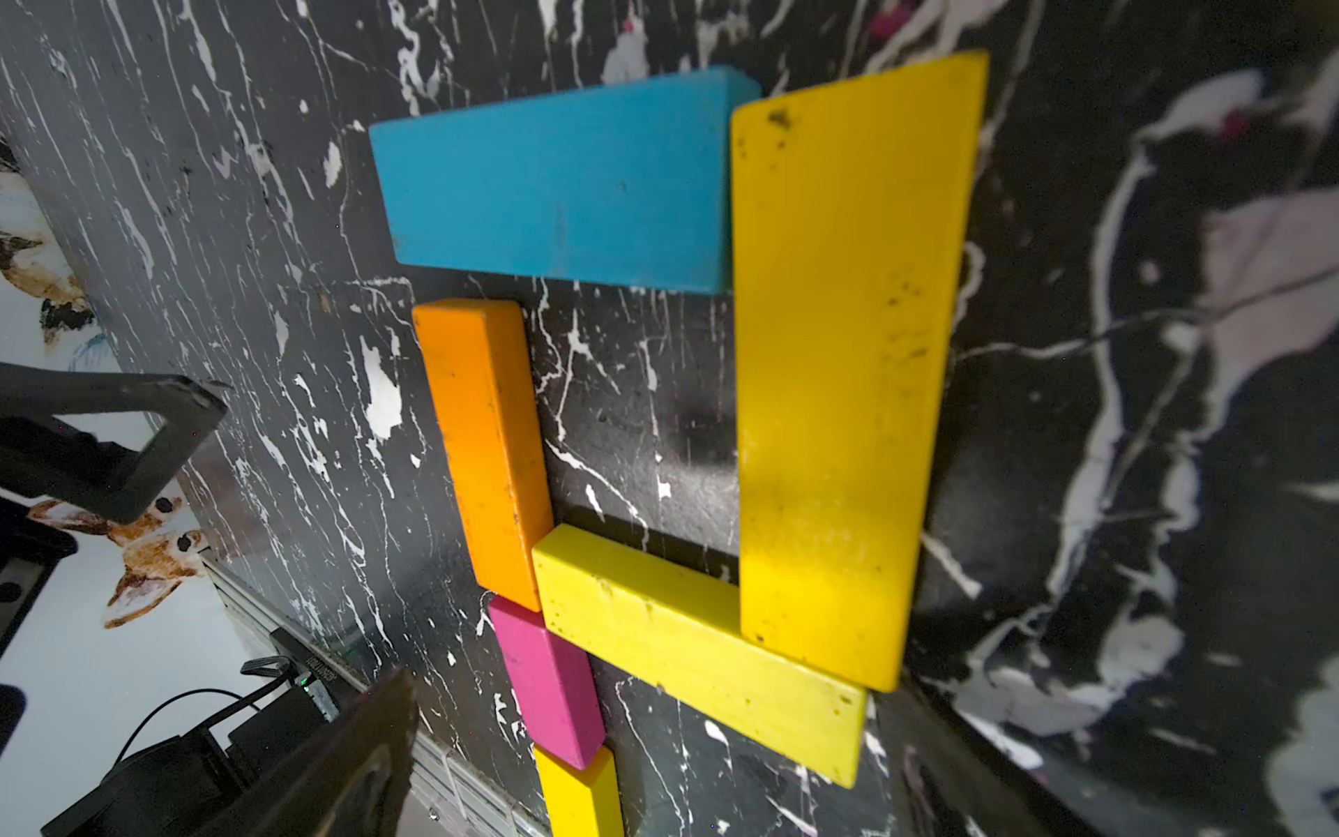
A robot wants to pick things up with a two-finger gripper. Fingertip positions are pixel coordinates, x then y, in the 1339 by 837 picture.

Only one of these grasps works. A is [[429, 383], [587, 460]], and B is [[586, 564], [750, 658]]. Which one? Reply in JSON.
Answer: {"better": "A", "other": "too_narrow"}

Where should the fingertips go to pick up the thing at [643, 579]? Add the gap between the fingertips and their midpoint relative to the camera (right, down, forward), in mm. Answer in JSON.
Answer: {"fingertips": [[610, 506], [948, 667]], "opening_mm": 80, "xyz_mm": [23, 32, 107]}

